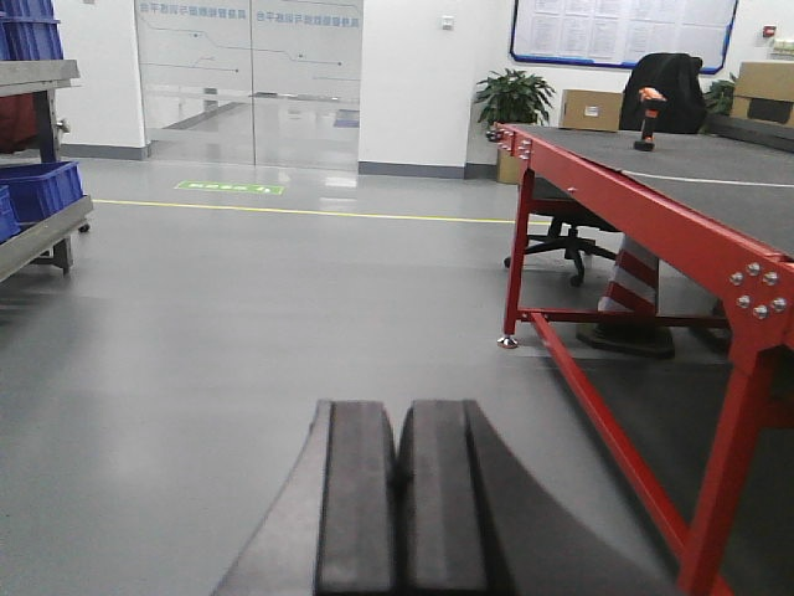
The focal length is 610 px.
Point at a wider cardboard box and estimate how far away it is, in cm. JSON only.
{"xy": [588, 111], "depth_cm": 241.5}
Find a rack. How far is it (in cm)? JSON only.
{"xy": [45, 242], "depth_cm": 216.2}
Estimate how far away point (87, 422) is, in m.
1.661
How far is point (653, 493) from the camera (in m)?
1.313
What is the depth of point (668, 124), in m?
2.664
